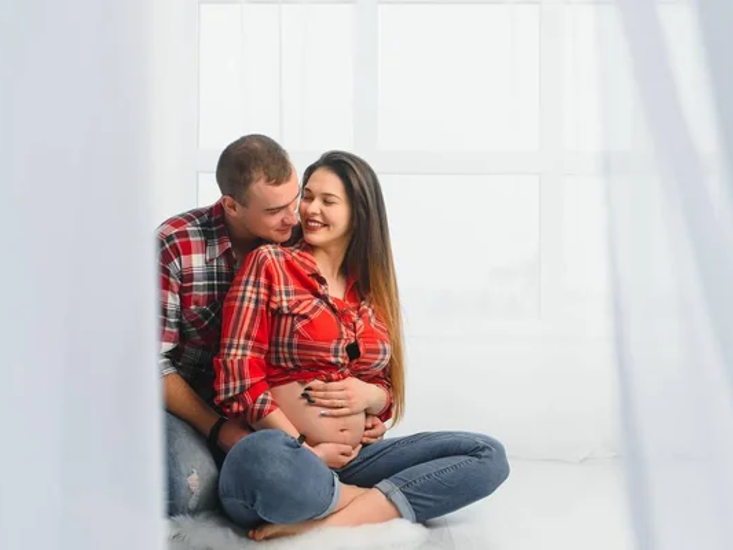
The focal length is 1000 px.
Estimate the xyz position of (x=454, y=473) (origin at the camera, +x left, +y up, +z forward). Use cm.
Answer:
(-15, -34, 173)

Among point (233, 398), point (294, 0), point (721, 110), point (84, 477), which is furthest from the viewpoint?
point (294, 0)

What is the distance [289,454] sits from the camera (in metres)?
1.58

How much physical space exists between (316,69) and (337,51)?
0.10 meters

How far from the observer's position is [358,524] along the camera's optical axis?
1640 millimetres

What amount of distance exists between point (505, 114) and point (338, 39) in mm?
527

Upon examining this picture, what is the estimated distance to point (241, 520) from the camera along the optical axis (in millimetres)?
1644

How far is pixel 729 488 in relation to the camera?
29.9 inches

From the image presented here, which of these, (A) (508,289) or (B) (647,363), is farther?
(A) (508,289)

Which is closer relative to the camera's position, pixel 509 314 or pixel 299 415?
pixel 299 415

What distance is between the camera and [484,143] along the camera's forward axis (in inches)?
114

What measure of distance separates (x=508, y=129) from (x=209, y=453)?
5.03 feet

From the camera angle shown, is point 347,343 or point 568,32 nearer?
point 347,343

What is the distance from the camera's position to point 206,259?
179cm

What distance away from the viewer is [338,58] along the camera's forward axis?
2.79 metres

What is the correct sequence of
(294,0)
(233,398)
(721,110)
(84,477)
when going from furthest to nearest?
(294,0) → (233,398) → (721,110) → (84,477)

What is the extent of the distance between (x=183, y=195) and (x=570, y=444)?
1212 mm

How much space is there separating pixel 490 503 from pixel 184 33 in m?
1.51

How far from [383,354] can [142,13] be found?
1.20 m

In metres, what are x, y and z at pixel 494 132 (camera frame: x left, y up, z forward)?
(-0.37, 0.41, 2.89)

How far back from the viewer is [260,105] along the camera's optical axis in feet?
8.90

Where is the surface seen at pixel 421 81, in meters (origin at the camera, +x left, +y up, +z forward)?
(-0.16, 0.56, 2.89)

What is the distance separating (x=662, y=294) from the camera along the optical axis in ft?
2.59
